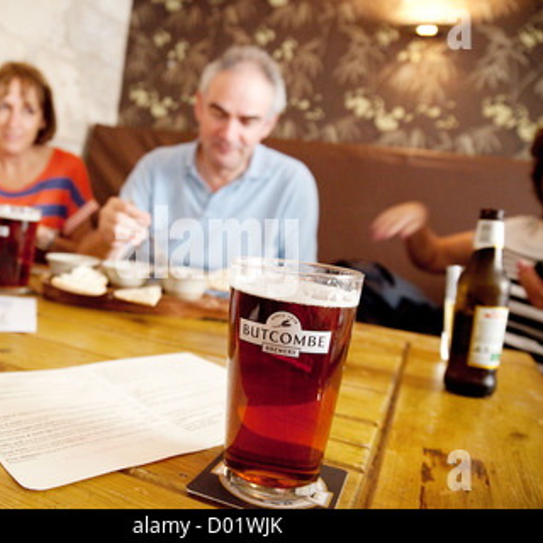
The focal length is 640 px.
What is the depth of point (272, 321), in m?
0.433
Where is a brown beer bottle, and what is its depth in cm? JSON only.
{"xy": [479, 313], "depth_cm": 71.0}
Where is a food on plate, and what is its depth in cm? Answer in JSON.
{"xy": [82, 282], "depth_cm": 93.8}
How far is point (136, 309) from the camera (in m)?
0.928
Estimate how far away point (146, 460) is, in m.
0.464
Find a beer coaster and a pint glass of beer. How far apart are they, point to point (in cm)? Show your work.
Beer coaster: at (233, 499), depth ≈ 42.9 cm
Pint glass of beer: at (284, 374), depth ≈ 43.6 cm
Offset in the image plane ≈ 8.9 cm
Depth offset = 43.6 - 42.9 = 0.7 cm
Straight-line distance = √(offset in the image plane² + depth offset²) = √(8.9² + 0.7²) = 8.9 cm
